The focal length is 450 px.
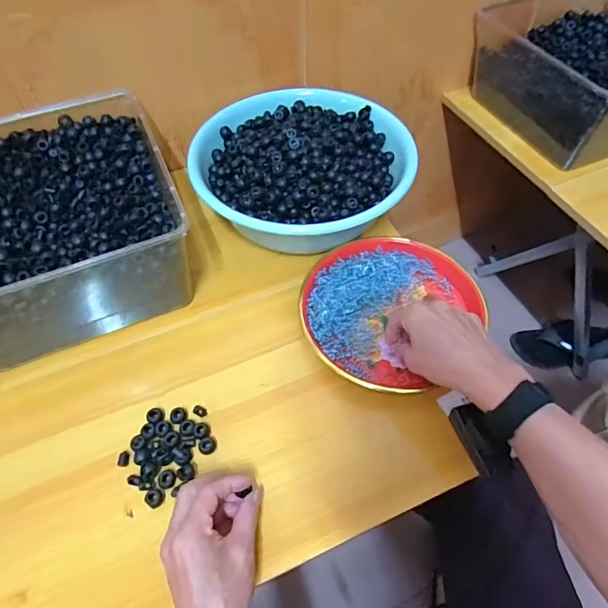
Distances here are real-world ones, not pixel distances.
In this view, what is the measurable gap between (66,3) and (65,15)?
0.041ft

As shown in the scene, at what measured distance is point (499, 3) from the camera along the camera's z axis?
0.682 metres

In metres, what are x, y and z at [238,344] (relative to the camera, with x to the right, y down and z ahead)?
(-0.084, 0.052, 0.583)

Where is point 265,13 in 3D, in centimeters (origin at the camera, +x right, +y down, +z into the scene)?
(-4.9, -37.3, 58.1)

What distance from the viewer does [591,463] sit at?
0.345m

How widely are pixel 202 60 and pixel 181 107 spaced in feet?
0.222

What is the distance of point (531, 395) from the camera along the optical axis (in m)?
0.379

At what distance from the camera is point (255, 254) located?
63.8 cm

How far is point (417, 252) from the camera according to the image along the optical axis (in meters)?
0.594

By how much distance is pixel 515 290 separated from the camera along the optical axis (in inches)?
44.68

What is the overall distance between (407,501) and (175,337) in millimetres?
330

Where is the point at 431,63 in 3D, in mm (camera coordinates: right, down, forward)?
(204, -384, 721)

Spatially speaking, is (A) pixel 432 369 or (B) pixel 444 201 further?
(B) pixel 444 201

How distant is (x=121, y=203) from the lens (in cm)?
54.7

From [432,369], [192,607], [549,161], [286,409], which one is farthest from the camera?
[549,161]

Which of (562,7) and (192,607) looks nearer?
(192,607)

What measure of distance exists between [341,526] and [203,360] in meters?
0.259

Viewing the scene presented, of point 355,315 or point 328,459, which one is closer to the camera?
point 328,459

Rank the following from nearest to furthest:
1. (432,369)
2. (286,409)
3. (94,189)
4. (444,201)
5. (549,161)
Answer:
(432,369), (286,409), (94,189), (549,161), (444,201)

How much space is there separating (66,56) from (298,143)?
0.290 meters

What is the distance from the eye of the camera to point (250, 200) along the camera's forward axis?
21.78 inches

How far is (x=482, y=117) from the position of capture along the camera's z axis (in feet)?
2.506

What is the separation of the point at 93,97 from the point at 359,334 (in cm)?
44.4
